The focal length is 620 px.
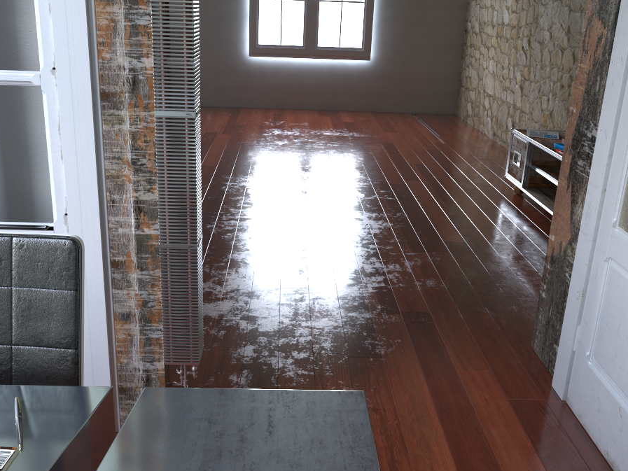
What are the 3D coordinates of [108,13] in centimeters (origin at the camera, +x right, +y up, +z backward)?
(-55, 59, -162)

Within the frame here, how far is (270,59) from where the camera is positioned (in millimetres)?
8004

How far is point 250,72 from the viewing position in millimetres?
8058

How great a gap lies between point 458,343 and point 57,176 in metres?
1.80

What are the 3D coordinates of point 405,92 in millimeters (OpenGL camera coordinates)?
(1222, 1916, -8231)

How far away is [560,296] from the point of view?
246 centimetres

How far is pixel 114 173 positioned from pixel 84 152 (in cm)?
10

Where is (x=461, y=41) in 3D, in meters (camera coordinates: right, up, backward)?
(1.93, 2.54, -8.02)

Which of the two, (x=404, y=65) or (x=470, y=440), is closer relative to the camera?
(x=470, y=440)

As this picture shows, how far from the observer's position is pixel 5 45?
198 cm

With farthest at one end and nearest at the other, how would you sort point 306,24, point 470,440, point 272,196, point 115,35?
point 306,24
point 272,196
point 470,440
point 115,35

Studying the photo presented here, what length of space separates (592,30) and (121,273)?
5.99ft

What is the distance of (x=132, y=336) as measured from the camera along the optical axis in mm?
1972

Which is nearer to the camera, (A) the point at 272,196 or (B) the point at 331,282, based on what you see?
(B) the point at 331,282

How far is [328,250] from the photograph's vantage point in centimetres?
367

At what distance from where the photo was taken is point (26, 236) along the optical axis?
128 cm

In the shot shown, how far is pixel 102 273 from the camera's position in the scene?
189 cm

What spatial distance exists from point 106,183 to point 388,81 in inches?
270

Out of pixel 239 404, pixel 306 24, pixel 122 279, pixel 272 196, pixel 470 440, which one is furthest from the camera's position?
pixel 306 24

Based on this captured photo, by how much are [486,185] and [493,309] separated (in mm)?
2275

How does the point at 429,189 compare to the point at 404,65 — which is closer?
the point at 429,189

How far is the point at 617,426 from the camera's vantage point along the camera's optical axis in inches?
79.6

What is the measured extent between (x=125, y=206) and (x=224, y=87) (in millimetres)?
6600
